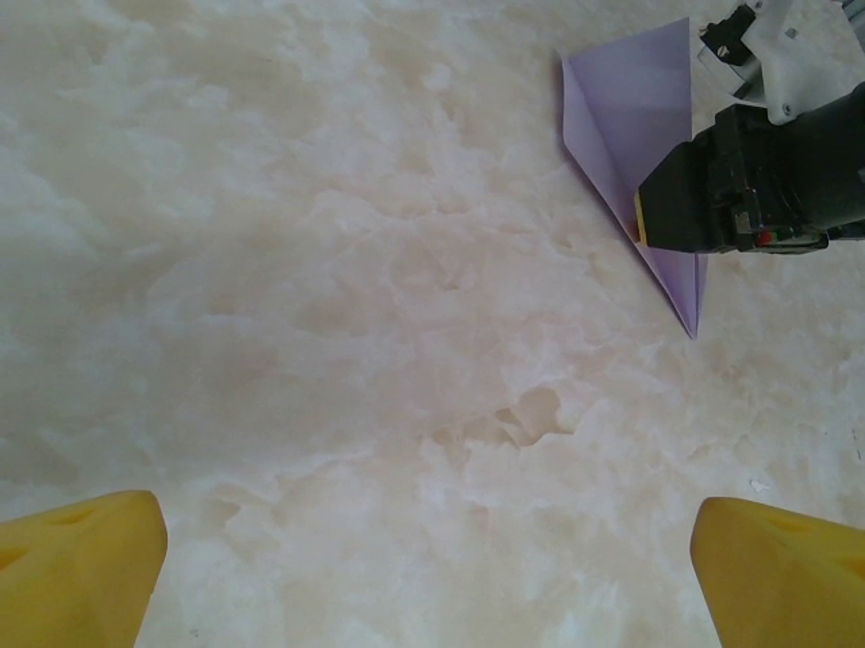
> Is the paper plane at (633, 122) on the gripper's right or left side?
Confirmed: right.
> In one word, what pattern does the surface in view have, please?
Marbled
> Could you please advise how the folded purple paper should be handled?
Hold it lightly along a folded edge so that it doesn't get crushed or creased.
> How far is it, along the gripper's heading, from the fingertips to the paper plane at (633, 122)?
Close to 0.306 meters.
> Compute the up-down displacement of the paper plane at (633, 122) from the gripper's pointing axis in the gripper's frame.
Roughly 0.041 meters up.
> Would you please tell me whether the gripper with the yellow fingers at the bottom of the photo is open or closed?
The gripper is open, with its two yellow fingers spread wide apart.
